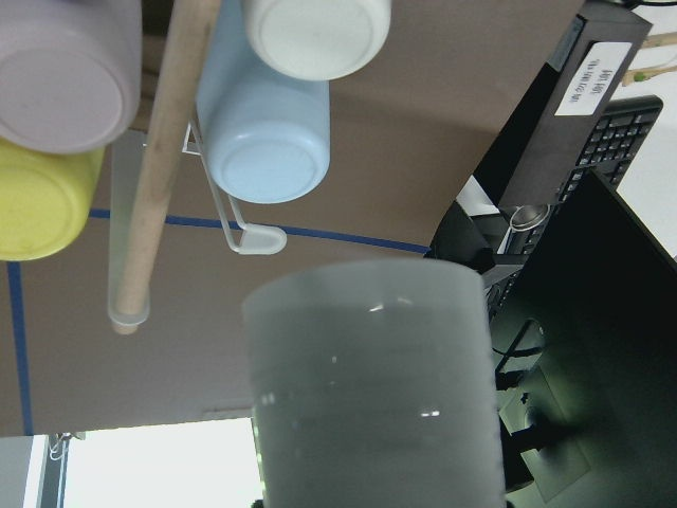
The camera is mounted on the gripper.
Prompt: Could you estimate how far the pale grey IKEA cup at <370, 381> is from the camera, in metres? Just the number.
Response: 0.104

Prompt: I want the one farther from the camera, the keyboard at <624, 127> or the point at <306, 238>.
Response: keyboard at <624, 127>

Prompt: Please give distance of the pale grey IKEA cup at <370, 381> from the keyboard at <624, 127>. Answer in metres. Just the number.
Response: 0.664

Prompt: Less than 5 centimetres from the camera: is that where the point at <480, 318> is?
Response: No.

